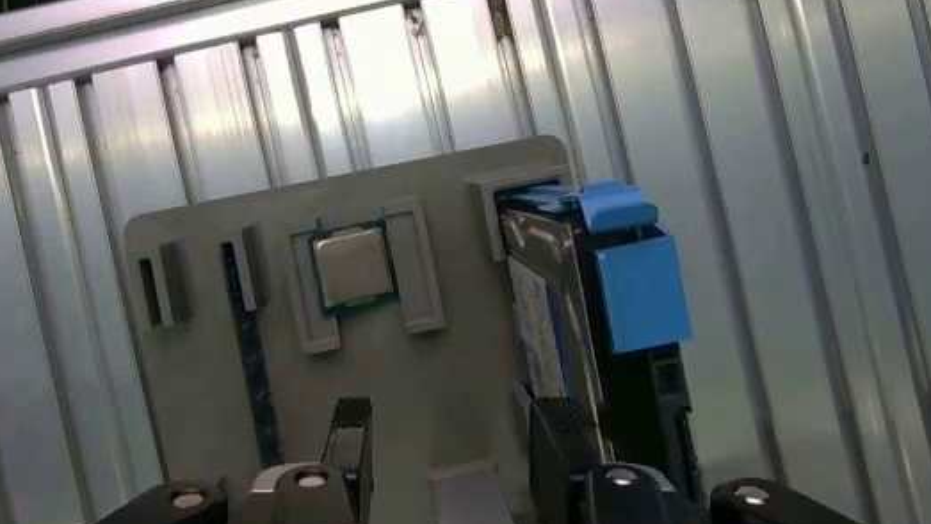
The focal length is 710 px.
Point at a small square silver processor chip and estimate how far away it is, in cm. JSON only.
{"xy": [351, 261], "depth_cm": 31.6}
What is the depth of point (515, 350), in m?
0.32
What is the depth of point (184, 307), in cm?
31.8
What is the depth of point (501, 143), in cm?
33.1
